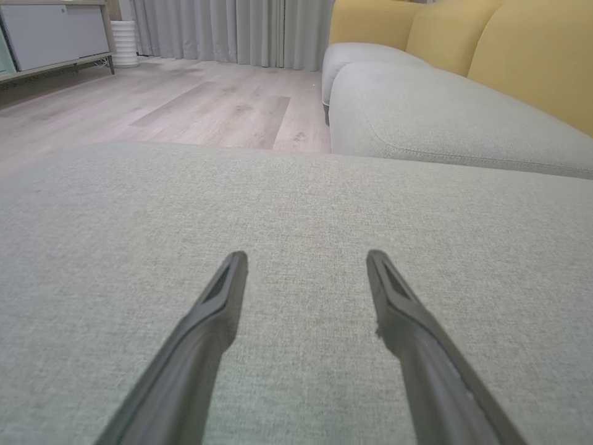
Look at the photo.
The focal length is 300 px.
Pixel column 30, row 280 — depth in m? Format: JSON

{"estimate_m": 0.17}

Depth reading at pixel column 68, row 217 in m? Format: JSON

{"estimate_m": 0.23}

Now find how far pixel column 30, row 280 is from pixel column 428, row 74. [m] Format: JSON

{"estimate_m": 1.18}

